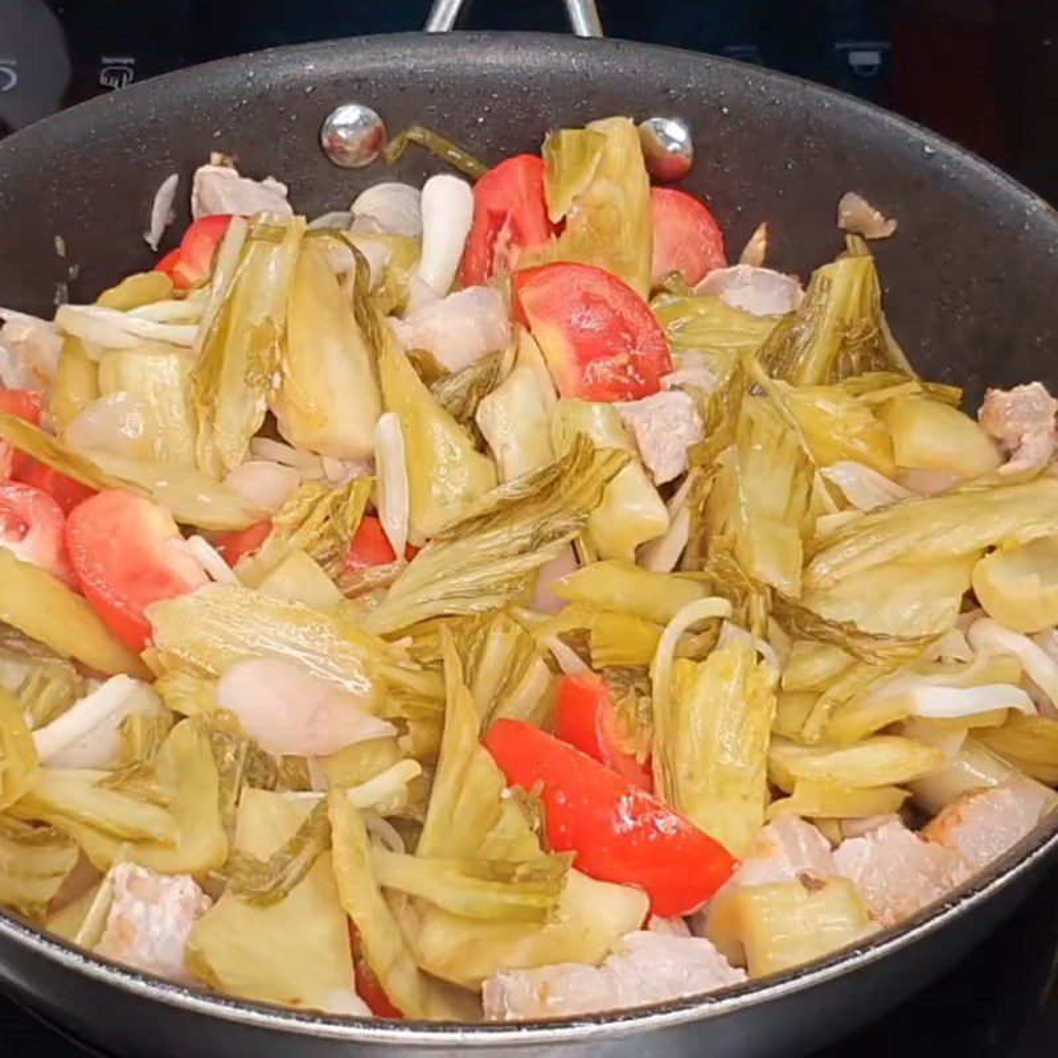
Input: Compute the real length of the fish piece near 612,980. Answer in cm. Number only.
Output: 5.2
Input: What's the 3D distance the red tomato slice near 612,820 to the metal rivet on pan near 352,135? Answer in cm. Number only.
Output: 24.1
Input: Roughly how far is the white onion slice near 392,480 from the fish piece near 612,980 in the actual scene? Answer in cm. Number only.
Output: 14.5
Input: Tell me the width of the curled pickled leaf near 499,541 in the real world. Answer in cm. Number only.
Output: 2.2
